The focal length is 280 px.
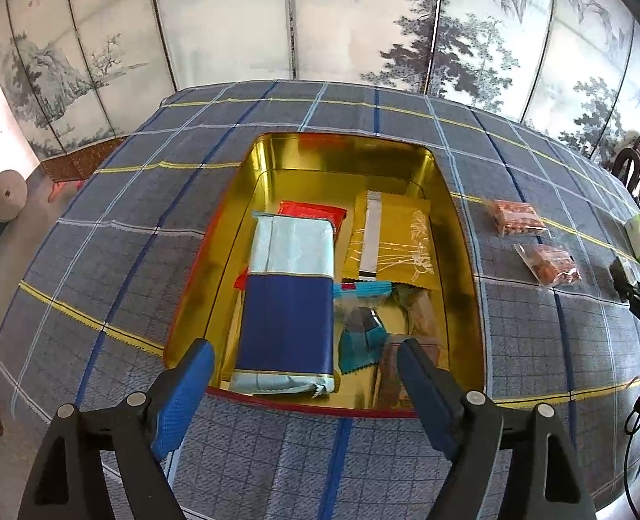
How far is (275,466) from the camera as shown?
12.9 centimetres

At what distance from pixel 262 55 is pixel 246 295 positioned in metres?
1.01

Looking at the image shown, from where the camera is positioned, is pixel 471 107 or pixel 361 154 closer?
pixel 361 154

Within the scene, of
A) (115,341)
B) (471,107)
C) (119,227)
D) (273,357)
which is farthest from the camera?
(471,107)

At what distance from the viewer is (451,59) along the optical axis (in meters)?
0.69

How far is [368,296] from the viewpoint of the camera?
0.17 metres

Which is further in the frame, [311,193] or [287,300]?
[311,193]

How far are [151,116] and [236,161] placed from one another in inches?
12.28

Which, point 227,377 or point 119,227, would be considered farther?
point 119,227

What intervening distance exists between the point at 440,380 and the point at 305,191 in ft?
0.72

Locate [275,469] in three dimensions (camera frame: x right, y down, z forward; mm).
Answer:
(-25, 125, 128)

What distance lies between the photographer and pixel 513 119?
2.749 ft

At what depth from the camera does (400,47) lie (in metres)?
0.70

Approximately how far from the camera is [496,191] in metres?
0.28

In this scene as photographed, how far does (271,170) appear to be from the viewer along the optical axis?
27.9 cm

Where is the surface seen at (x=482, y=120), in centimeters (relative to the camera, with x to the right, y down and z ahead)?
(32.3, -27.5, 42.2)

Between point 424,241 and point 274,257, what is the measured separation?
0.12 metres

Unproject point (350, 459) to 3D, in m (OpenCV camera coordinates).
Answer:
(0.020, 0.120, 0.133)

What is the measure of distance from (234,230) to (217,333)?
0.09 metres

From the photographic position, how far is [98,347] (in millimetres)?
163

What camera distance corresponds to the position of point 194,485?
0.379ft

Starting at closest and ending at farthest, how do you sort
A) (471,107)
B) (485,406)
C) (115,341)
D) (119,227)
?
(485,406), (115,341), (119,227), (471,107)

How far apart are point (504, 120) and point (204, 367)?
2.220 feet
